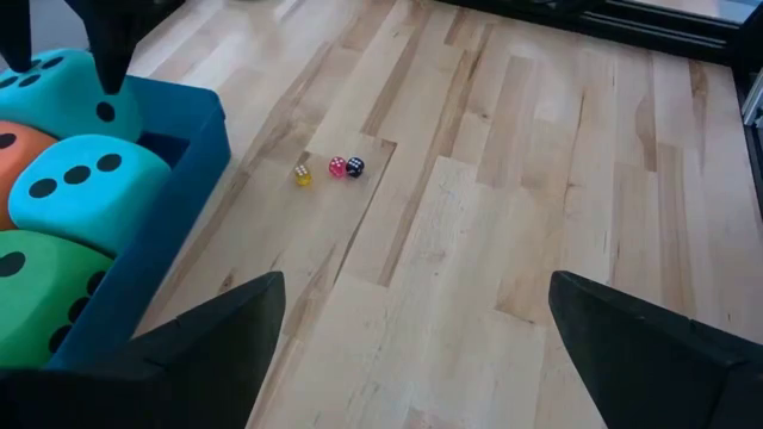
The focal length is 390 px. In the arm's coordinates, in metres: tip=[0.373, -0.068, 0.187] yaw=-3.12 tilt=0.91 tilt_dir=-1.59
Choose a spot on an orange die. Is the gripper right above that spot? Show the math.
Orange die: at (25, 142)
Where the gripper would land: (387, 390)
Error right in the image ≈ -0.276 m
Error up in the image ≈ 0.160 m
Image right, in the arm's axes = (cos(yaw), sin(yaw)) = (cos(-3.12), sin(-3.12)) = (-1.000, -0.022)
Image up, in the arm's axes = (-sin(yaw), cos(yaw)) = (0.022, -1.000)
Move = error right · image right + error up · image up = -0.276 · (-1.000, -0.022) + 0.160 · (0.022, -1.000) = (0.280, -0.154) m
New position = tip + move = (0.373, -0.068) + (0.280, -0.154) = (0.653, -0.222) m
Length of the move = √(0.280² + (-0.154)²) = 0.320 m
Lined up (within 0.02 m)? 0.320 ≥ 0.02, so no
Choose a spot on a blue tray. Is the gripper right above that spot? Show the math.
Blue tray: at (181, 109)
Where the gripper would land: (387, 390)
Error right in the image ≈ -0.196 m
Error up in the image ≈ 0.238 m
Image right, in the arm's axes = (cos(yaw), sin(yaw)) = (cos(-3.12), sin(-3.12)) = (-1.000, -0.022)
Image up, in the arm's axes = (-sin(yaw), cos(yaw)) = (0.022, -1.000)
Move = error right · image right + error up · image up = -0.196 · (-1.000, -0.022) + 0.238 · (0.022, -1.000) = (0.201, -0.234) m
New position = tip + move = (0.373, -0.068) + (0.201, -0.234) = (0.574, -0.302) m
Length of the move = √(0.201² + (-0.234)²) = 0.308 m
Lined up (within 0.02 m)? 0.308 ≥ 0.02, so no
